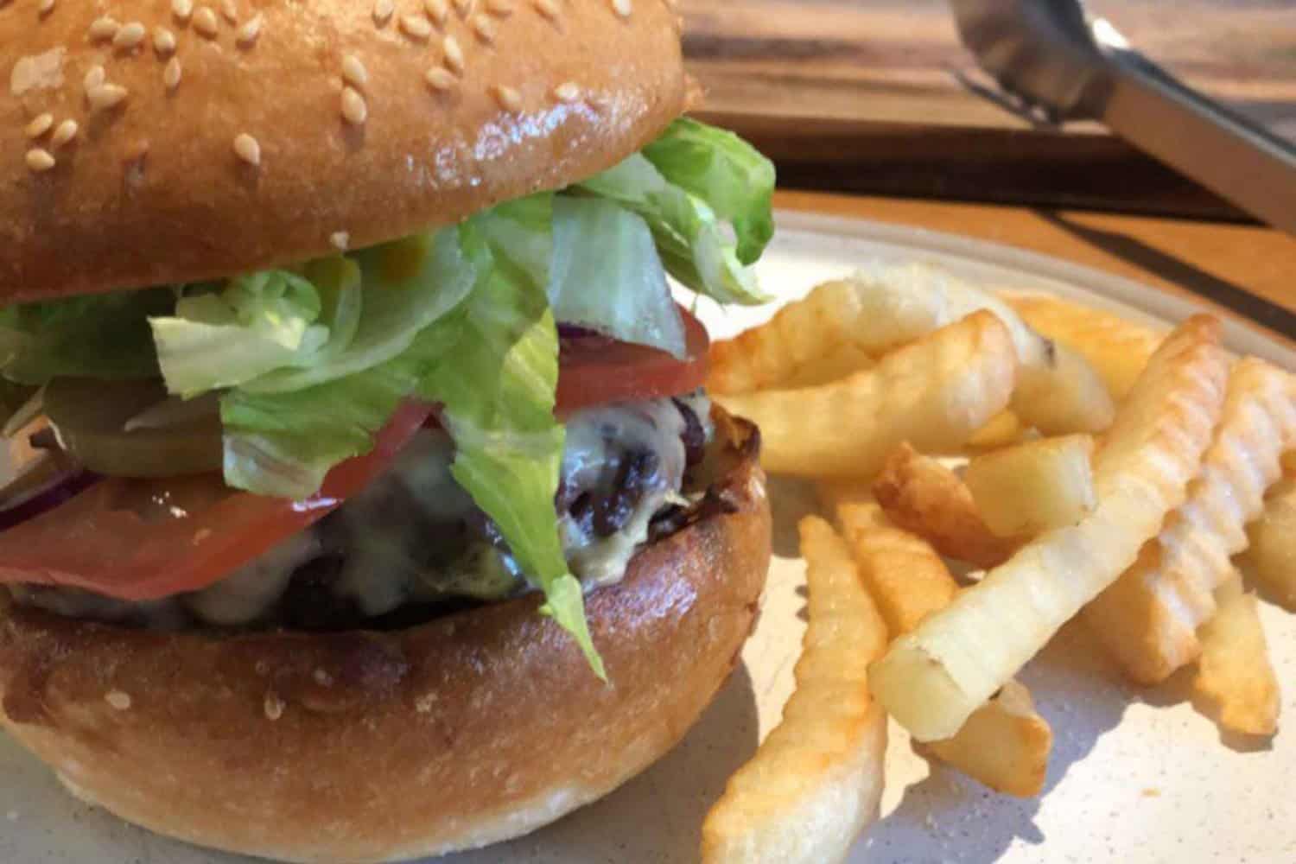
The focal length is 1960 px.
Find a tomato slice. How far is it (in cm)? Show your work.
Pixel: (627, 370)
Opposite edges: (559, 381), (705, 357)
Apparent span = √((705 − 559)² + (381 − 357)²) = 148 px
Physical span ≈ 2.2 cm
Distance from the camera = focal length × physical span ÷ apparent span = 1960 × 2.2 ÷ 148 = 29.1 cm
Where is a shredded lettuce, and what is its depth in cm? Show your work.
Pixel: (510, 422)
Opposite edges: (474, 217), (603, 679)
Apparent span = √((603 − 474)² + (679 − 217)²) = 480 px
Physical span ≈ 6.5 cm
Distance from the camera = focal length × physical span ÷ apparent span = 1960 × 6.5 ÷ 480 = 26.5 cm
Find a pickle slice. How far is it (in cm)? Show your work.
Pixel: (136, 447)
Opposite edges: (46, 406), (220, 454)
Apparent span = √((220 − 46)² + (454 − 406)²) = 180 px
Physical span ≈ 2.5 cm
Distance from the camera = focal length × physical span ÷ apparent span = 1960 × 2.5 ÷ 180 = 27.2 cm
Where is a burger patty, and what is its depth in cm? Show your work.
Pixel: (441, 531)
Opposite edges: (21, 599), (700, 459)
Apparent span = √((700 − 21)² + (599 − 459)²) = 693 px
Physical span ≈ 9.8 cm
Distance from the camera = focal length × physical span ÷ apparent span = 1960 × 9.8 ÷ 693 = 27.7 cm
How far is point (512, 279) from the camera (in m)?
0.267
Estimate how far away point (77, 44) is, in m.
0.248
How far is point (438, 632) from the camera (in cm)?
27.0
